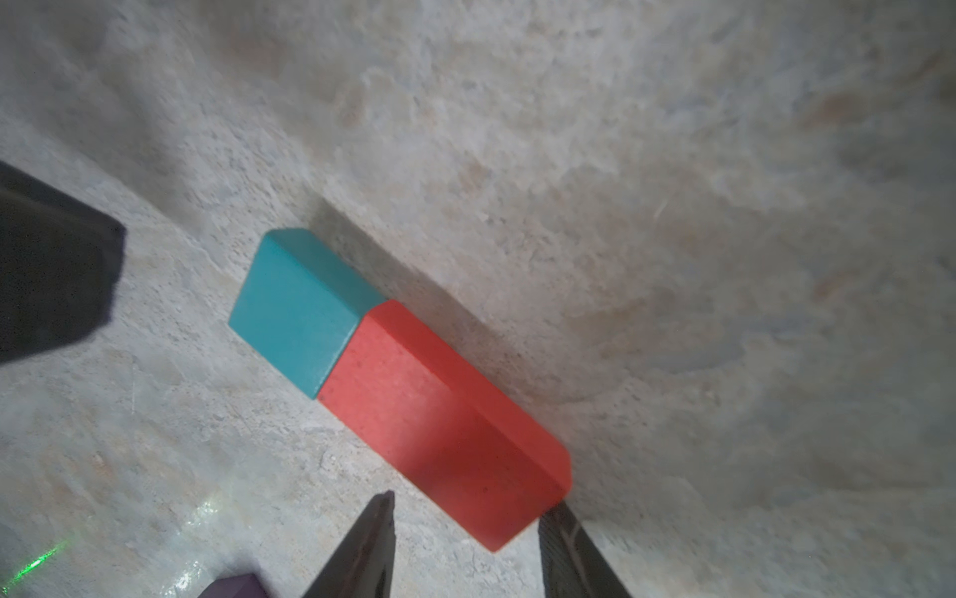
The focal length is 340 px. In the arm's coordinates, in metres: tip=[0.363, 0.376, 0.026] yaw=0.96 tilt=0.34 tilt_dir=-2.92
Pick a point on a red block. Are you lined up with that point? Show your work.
Red block: pixel (445, 424)
Going straight down, the gripper lands at: (467, 505)
Error right in the image ≈ -0.003 m
Error up in the image ≈ 0.029 m
Image right, in the arm's axes = (cos(yaw), sin(yaw)) = (cos(0.96), sin(0.96)) = (0.574, 0.819)
Image up, in the arm's axes = (-sin(yaw), cos(yaw)) = (-0.819, 0.574)
Move = error right · image right + error up · image up = -0.003 · (0.574, 0.819) + 0.029 · (-0.819, 0.574) = (-0.025, 0.014) m
Target = tip + move = (0.363, 0.376) + (-0.025, 0.014) = (0.338, 0.390) m
Length of the move = √((-0.025)² + 0.014²) = 0.029 m
Lined up (within 0.02 m)? 0.029 ≥ 0.02, so no
